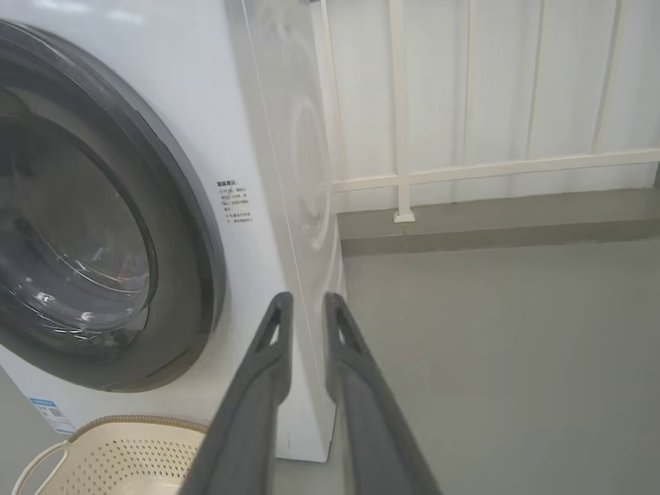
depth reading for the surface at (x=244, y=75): 30.7 cm.
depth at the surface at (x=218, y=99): 30.5 cm.
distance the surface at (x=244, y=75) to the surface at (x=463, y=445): 62.8 cm.
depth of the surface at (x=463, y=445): 56.2 cm.
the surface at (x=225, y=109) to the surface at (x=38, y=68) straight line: 16.6 cm.
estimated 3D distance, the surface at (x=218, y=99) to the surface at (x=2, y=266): 44.2 cm.
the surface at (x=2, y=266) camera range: 44.6 cm.
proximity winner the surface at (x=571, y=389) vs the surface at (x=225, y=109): The surface at (x=225, y=109).
